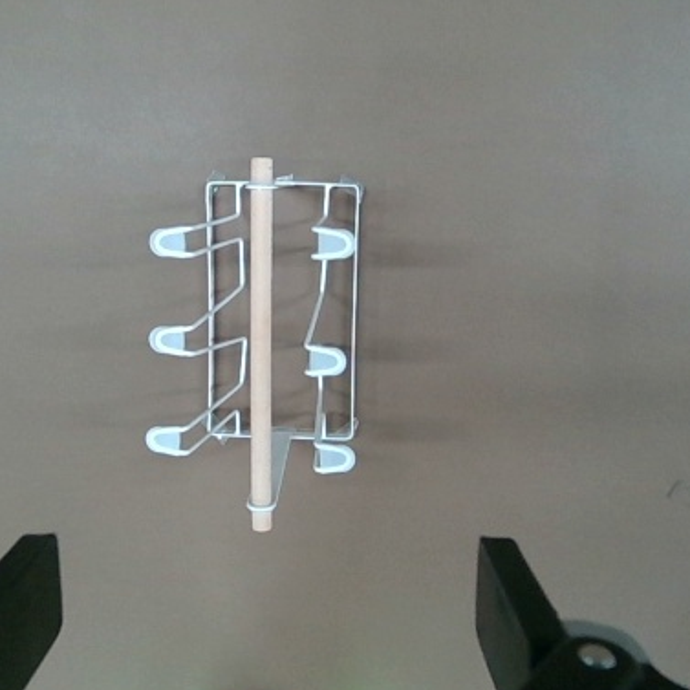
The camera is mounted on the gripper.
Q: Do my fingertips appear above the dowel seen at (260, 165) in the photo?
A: No.
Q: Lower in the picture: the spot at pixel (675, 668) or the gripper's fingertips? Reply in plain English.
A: In the picture, the spot at pixel (675, 668) appears lower than the gripper's fingertips.
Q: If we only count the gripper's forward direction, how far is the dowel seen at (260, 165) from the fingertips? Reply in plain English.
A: Looking down the gripper's axis, the fingertips are behind the dowel seen at (260, 165) by 0.291 m.
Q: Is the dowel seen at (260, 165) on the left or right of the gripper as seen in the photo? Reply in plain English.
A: Relative to the gripper, the dowel seen at (260, 165) is on the left.
